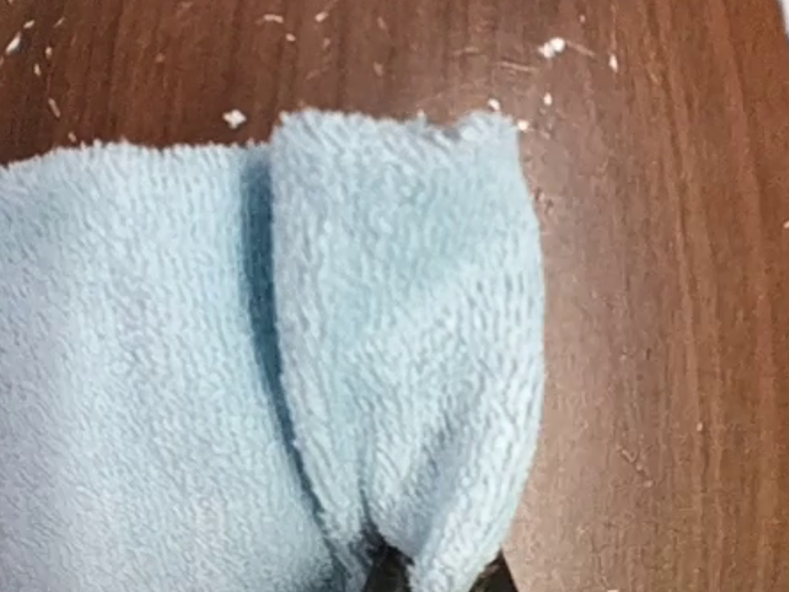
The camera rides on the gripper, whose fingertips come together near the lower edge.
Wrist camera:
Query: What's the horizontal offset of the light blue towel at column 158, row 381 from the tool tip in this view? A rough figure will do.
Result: left 0.04 metres
